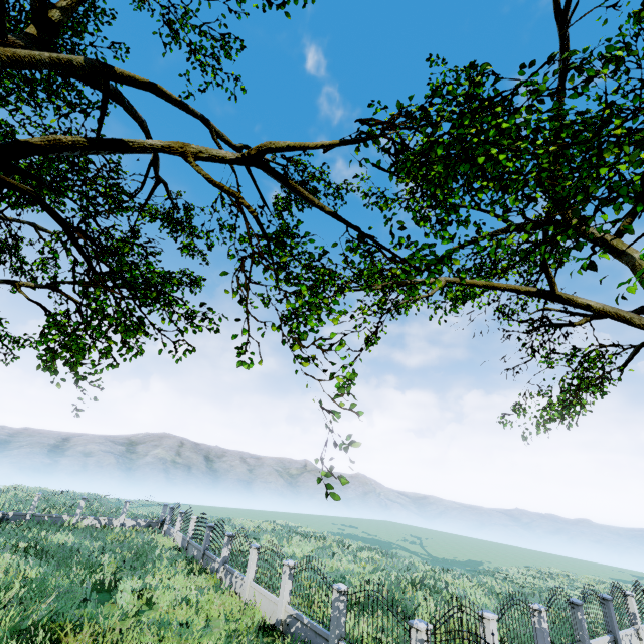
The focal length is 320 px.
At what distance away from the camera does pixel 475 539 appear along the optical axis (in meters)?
64.2

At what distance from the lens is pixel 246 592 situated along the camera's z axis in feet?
47.7

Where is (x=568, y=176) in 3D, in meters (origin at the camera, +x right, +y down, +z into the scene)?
(5.04, -2.98, 6.60)

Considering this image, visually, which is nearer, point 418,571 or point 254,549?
point 254,549

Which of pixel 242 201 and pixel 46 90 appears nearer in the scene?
pixel 242 201

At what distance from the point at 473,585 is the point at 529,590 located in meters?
6.26

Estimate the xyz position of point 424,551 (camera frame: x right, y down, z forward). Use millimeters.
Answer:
(12499, 28139, 39406)

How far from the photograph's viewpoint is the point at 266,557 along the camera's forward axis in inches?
918

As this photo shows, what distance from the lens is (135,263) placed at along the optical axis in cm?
998

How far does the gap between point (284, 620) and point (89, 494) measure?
52793 millimetres

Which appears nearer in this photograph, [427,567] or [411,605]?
[411,605]

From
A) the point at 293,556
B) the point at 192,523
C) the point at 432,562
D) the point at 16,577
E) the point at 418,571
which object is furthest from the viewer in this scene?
the point at 432,562

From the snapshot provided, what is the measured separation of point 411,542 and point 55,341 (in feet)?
172

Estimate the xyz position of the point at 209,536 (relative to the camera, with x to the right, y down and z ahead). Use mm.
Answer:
(-6942, 13292, 19922)

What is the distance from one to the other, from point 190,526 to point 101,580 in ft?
27.8

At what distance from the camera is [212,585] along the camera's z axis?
1602 cm

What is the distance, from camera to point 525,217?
12531 millimetres

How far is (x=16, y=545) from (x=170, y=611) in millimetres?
13381

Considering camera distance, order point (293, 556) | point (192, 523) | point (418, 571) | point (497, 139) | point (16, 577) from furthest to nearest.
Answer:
point (418, 571)
point (293, 556)
point (192, 523)
point (16, 577)
point (497, 139)

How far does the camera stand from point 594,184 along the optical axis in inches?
225

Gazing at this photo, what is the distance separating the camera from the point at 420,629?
8086mm

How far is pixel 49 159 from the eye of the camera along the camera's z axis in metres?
12.2

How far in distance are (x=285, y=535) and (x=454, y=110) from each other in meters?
38.1
